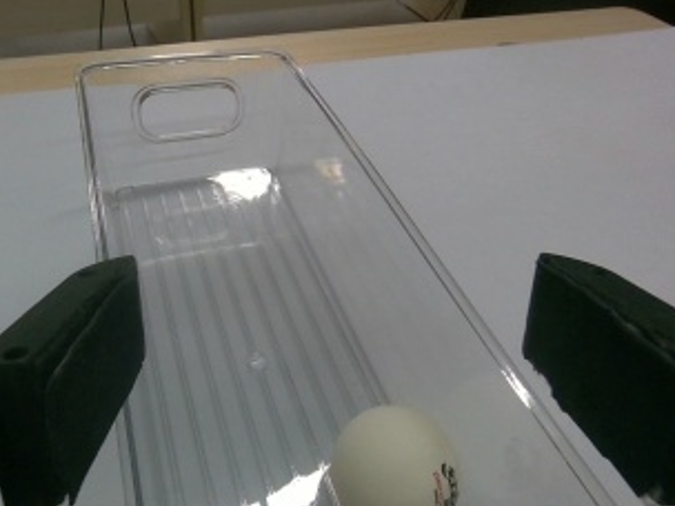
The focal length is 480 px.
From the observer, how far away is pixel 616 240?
0.962ft

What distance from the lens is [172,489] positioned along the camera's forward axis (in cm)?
16.4

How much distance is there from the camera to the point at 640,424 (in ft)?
0.240

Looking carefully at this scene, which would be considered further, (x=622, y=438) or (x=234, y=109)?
(x=234, y=109)

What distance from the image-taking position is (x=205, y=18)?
4.570 feet

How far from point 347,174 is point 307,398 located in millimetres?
92

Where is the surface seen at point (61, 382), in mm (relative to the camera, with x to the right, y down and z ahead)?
(-38, 18, 63)

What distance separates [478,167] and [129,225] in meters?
0.217

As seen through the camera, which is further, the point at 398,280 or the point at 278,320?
the point at 278,320

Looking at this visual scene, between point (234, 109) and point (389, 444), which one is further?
point (234, 109)

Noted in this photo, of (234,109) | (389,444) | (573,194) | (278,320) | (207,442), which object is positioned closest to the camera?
(389,444)

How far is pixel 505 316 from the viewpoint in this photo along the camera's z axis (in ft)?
0.795

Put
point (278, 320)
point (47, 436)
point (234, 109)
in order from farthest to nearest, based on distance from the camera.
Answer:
point (234, 109), point (278, 320), point (47, 436)

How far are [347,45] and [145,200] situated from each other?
291 millimetres

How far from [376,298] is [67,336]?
0.149 metres

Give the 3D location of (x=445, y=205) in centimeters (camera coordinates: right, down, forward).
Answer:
(6.2, -2.8, 29.1)

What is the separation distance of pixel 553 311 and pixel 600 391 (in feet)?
0.052

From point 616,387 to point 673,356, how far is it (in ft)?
0.039

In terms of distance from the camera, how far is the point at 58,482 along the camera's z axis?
63 millimetres

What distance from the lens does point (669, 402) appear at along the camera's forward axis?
0.223 feet

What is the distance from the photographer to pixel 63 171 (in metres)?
0.257

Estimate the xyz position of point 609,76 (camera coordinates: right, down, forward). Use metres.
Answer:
(0.235, -0.154, 0.443)

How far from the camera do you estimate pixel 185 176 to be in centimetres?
26.6
